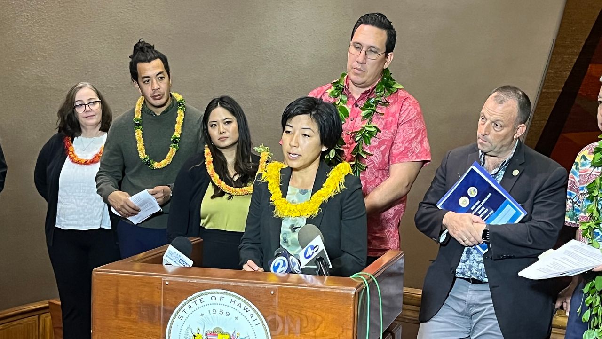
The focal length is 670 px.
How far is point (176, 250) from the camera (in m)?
2.090
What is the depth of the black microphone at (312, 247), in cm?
190.3
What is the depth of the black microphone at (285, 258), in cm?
197.4
